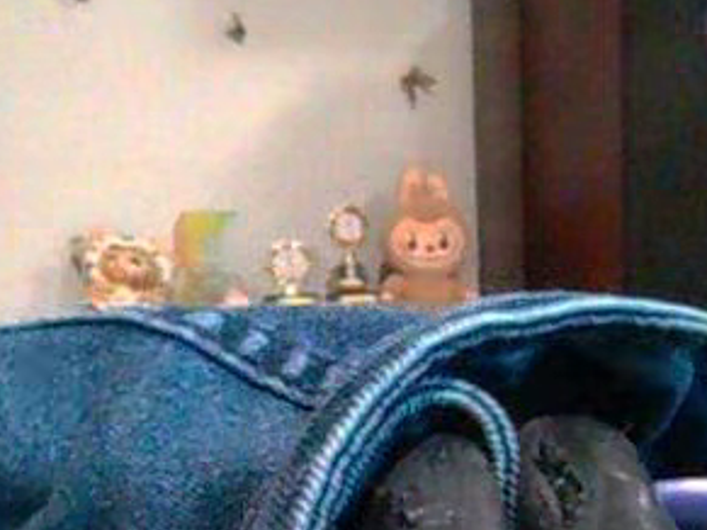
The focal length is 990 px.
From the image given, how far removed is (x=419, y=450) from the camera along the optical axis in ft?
0.259

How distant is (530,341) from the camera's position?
9.7 cm

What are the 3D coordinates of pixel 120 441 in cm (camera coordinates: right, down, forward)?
(-2.6, 2.0, 10.8)

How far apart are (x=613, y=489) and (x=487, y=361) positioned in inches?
0.87

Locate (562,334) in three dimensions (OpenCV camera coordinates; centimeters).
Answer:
(2.2, 0.7, 10.0)

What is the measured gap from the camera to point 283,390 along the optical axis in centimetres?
10.8

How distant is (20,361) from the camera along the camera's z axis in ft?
0.435

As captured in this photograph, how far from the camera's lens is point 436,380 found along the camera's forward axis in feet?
0.278

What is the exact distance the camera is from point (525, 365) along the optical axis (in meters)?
0.098

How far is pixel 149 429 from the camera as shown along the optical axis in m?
0.107

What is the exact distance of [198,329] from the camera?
0.123 metres

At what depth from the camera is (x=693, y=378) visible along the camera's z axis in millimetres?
108

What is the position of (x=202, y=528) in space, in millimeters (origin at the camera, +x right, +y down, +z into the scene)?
(-14, 25, 93)
